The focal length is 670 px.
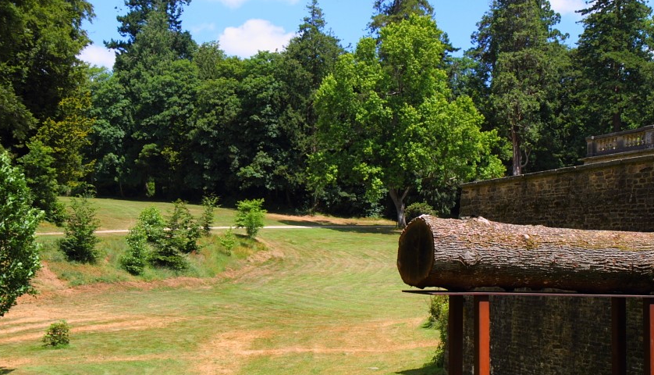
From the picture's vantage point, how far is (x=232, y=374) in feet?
58.1

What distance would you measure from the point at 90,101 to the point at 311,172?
677 inches

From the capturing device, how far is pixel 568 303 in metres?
14.0

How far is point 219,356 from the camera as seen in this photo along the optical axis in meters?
20.1

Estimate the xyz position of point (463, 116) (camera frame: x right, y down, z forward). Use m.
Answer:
(9.99, -5.15, 49.28)

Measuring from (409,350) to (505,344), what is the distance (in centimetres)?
473

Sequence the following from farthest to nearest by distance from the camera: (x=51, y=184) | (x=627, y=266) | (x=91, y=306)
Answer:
(x=51, y=184) → (x=91, y=306) → (x=627, y=266)

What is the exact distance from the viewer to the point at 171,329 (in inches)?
941

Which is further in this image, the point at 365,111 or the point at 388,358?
the point at 365,111

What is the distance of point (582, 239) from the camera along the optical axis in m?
11.2

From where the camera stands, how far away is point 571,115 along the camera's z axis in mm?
56197

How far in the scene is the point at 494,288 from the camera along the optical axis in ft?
53.1

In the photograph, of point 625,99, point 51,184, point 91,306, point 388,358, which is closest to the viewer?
point 388,358

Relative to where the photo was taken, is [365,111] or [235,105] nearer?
[365,111]

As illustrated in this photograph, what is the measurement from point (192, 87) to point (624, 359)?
57.8m

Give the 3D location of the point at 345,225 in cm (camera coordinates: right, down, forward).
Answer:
(148, 306, 5445)

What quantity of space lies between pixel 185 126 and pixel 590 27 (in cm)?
3620

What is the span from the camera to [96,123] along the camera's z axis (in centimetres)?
6441

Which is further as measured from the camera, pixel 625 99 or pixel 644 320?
pixel 625 99

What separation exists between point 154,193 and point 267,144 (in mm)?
16040

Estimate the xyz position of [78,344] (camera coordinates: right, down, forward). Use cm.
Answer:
(-778, 492, 2108)

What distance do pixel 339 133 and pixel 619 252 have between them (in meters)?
38.5

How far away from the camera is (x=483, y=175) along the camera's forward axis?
4938 cm
